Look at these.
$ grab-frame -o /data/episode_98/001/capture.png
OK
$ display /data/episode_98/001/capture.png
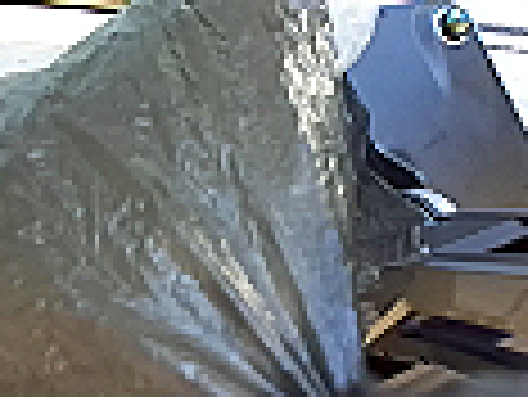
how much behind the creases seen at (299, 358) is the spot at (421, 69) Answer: 438 mm.
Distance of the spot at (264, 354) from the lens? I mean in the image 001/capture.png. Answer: 117 mm.
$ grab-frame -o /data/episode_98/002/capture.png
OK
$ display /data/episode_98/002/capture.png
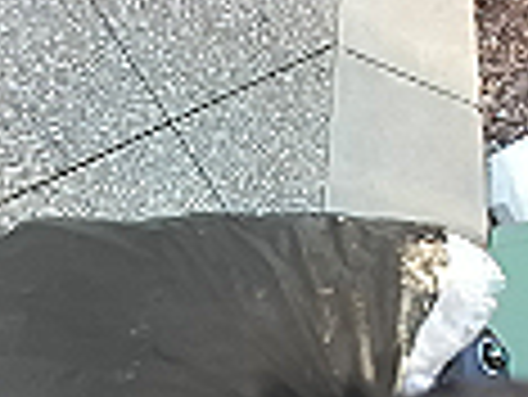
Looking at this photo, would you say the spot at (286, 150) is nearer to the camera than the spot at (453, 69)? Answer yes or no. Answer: Yes.
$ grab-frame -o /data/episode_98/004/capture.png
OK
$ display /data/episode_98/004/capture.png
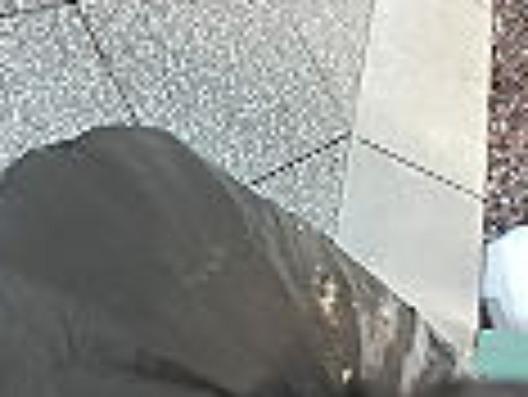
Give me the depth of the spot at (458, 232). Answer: 1334 mm.
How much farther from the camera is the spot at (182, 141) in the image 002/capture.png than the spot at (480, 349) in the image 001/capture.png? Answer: 646 mm.
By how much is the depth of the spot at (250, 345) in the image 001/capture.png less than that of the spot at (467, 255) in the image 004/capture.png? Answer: 1213 mm.
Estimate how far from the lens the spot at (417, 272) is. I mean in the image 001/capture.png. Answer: 249 mm.
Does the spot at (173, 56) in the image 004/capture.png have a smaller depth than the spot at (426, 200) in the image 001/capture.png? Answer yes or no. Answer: No.
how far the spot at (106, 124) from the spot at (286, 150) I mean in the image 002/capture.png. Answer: 427 mm.
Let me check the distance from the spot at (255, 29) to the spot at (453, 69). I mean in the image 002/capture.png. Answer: 708 mm.
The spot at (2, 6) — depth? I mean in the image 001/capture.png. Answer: 649 mm.
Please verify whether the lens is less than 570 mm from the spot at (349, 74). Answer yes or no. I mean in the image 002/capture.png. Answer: No.
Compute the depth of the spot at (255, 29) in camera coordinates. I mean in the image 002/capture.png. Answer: 1068 mm.
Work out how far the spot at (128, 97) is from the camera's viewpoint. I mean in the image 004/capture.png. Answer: 915 mm.
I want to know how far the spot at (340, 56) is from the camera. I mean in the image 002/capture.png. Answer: 1178 mm.
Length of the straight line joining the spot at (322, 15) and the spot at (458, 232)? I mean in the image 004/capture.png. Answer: 787 mm.
